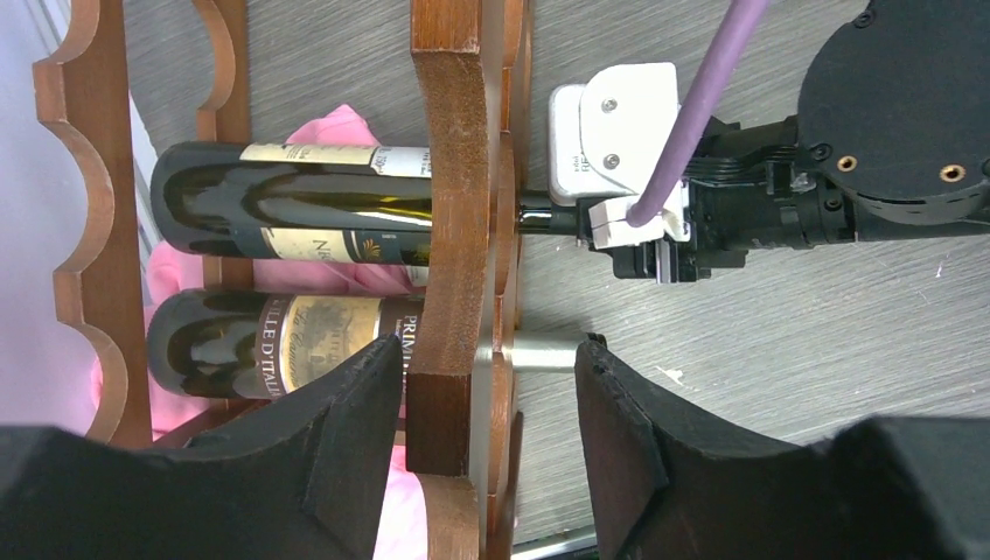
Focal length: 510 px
**Check: the scalloped rail located at (81,76) lies to the left of the end effector? Reply YES or NO.**
YES

**Is the gripper currently to the right of the wine bottle located at (259,201), so that it must move left? Reply YES or NO.**
YES

**i need the depth for the scalloped rail located at (81,76)**
9.3 inches, roughly.

**Can you confirm the jaws are lined up with the wine rack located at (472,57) to within 1 inch? Reply YES or NO.**
NO

**Still short of the wine bottle located at (259,201) after the jaws advance 10 inches straight ahead? Reply YES or NO.**
NO

